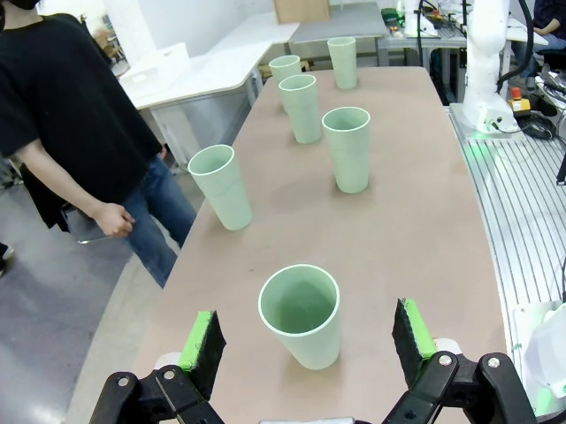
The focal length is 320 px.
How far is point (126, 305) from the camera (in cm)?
175.3
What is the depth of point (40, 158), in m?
0.613
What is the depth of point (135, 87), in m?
1.450
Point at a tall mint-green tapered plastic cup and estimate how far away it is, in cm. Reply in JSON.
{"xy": [215, 158], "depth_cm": 59.2}
